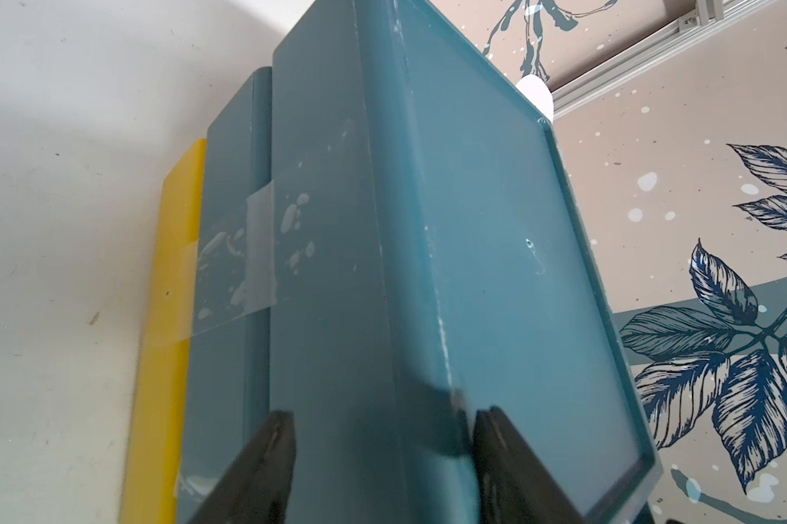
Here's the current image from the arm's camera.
I need the approach-axis distance from the fingertips to the yellow slab at pixel x=149, y=501.
Answer:
1.5in.
In which direction and by how much should the end effector translate sideways to align with the yellow slab at pixel x=149, y=501?
Answer:
Left by 4.5in.
